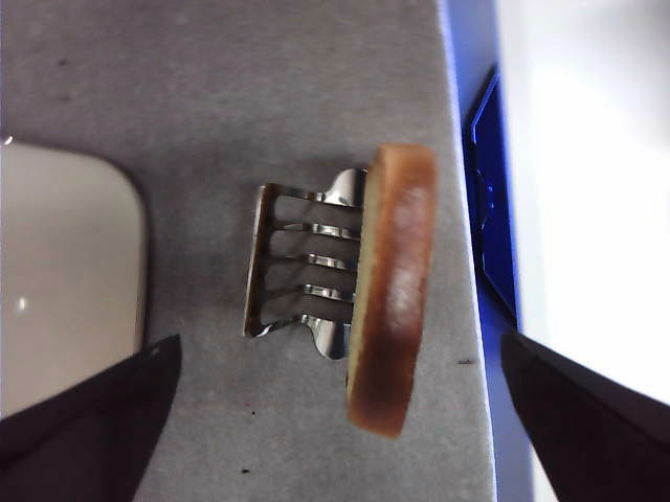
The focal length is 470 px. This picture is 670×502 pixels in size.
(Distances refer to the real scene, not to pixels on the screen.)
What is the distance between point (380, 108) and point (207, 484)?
0.810 ft

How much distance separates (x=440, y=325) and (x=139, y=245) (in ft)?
0.618

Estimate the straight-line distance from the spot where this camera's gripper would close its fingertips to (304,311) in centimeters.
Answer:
17.5

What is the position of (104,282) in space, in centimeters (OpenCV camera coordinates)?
(-13.2, 1.7, 26.5)

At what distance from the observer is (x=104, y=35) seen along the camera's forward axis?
317mm

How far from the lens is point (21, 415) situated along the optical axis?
7.0cm

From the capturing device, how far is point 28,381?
22.0 centimetres

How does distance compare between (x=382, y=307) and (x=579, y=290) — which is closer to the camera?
(x=382, y=307)

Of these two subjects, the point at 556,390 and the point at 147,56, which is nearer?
the point at 556,390

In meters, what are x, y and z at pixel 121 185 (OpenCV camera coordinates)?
(-0.133, -0.040, 0.287)

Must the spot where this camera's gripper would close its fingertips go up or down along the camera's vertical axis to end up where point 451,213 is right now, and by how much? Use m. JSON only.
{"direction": "up", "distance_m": 0.051}

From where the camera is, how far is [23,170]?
224 millimetres

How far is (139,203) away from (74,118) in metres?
0.087

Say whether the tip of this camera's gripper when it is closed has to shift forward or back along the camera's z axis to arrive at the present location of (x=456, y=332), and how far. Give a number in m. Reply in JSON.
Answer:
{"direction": "forward", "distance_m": 0.154}

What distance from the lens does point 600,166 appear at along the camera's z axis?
0.870ft

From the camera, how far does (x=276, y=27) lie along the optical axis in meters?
0.291

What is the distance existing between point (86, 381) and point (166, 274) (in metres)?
0.244

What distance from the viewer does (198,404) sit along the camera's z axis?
0.315 meters

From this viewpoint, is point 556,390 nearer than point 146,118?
Yes

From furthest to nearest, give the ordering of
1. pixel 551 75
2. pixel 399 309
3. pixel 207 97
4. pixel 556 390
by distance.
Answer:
1. pixel 207 97
2. pixel 551 75
3. pixel 399 309
4. pixel 556 390

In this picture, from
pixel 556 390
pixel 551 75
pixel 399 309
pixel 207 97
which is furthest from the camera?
pixel 207 97

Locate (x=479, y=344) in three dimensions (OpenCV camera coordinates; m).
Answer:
(0.079, 0.054, 0.276)

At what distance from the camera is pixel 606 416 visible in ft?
0.242

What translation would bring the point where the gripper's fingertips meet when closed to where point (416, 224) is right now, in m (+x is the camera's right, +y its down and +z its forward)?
(0.018, -0.037, 0.002)

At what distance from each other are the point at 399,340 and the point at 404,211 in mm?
34

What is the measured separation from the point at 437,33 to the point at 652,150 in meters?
0.135

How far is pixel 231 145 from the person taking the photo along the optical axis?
0.990 feet
